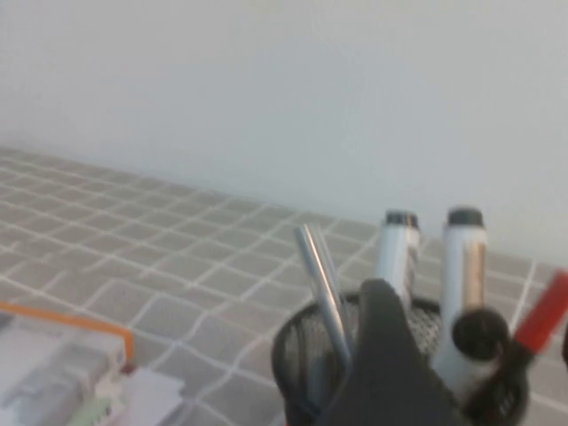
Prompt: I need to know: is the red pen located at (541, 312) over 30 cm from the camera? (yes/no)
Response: No

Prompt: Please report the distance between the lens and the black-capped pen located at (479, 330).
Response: Roughly 18.4 cm

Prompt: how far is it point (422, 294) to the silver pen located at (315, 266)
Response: Roughly 24.6 cm

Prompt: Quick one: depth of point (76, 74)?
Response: Roughly 72.2 cm

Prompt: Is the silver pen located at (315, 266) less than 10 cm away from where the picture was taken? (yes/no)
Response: No

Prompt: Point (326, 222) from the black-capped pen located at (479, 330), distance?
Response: Roughly 40.9 cm

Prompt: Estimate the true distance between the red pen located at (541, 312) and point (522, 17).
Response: Roughly 36.0 cm

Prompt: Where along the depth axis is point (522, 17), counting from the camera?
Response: Roughly 45.3 cm

